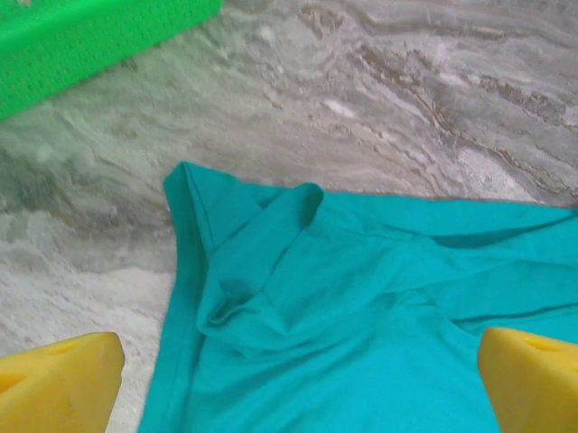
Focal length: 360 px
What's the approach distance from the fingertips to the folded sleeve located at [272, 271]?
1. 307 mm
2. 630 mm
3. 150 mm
3.
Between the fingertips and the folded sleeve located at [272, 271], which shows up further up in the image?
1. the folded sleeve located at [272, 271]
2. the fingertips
1.
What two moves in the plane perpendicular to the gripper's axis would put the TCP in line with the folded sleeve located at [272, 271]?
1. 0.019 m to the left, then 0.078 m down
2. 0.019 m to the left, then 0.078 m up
1.
